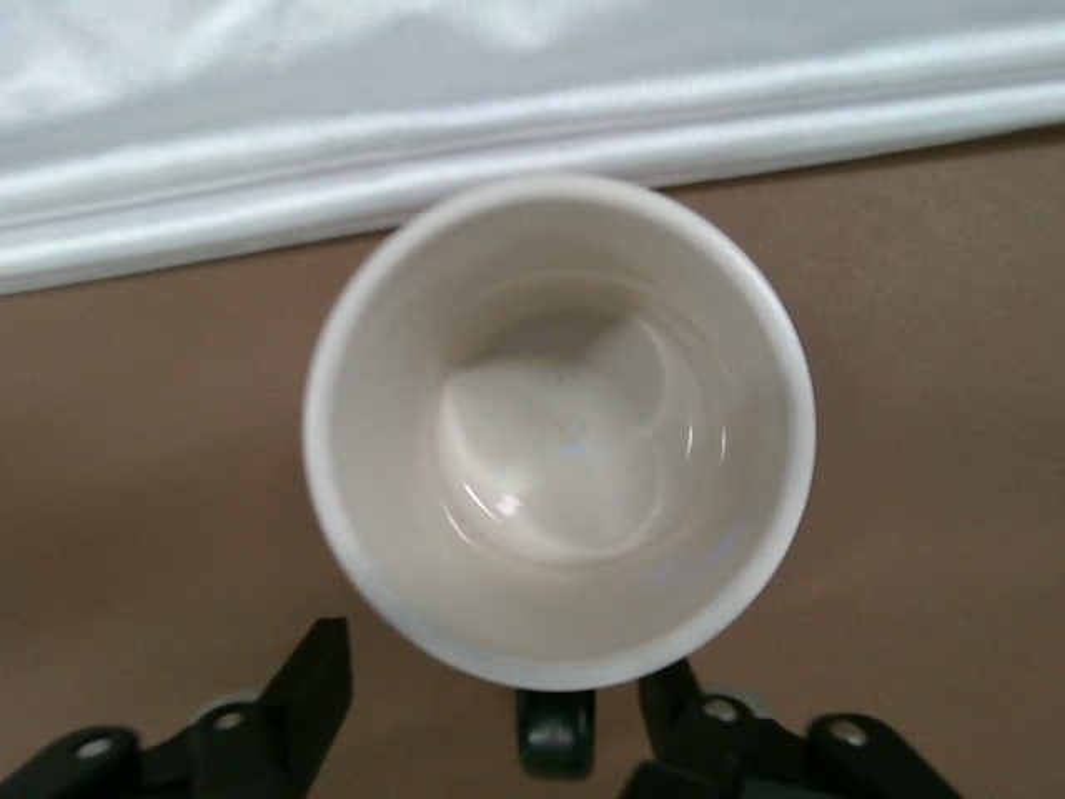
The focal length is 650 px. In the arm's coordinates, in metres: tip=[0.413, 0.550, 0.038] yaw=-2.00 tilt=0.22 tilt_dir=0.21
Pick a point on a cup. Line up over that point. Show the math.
Cup: at (559, 403)
Going straight down, the gripper lands at: (493, 636)
Error right in the image ~ 0.015 m
Error up in the image ~ 0.062 m
Image right, in the arm's axes = (cos(yaw), sin(yaw)) = (cos(-2.00), sin(-2.00)) = (-0.416, -0.909)
Image up, in the arm's axes = (-sin(yaw), cos(yaw)) = (0.909, -0.416)
Move = error right * image right + error up * image up = 0.015 * (-0.416, -0.909) + 0.062 * (0.909, -0.416) = (0.050, -0.039) m
Goal = tip + move = (0.413, 0.550) + (0.050, -0.039) = (0.463, 0.511) m
Distance to move = sqrt(0.050**2 + (-0.039)**2) = 0.063 m
Lined up to begin with (within 0.02 m)? 0.063 >= 0.02, so no
